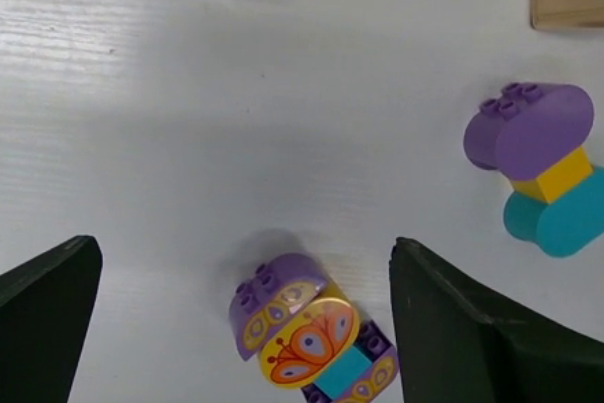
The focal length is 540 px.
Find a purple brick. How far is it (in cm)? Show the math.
Location: (525, 130)
Opposite edges: (503, 91), (554, 162)
Apparent span = sqrt((554 - 503)**2 + (162 - 91)**2) = 87 px
Real span ~ 4.9 cm
Depth = focal length * real span / apparent span = 540 * 4.9 / 87 = 30.4 cm
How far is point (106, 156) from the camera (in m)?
0.282
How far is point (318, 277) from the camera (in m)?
0.291
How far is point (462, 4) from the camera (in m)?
0.296
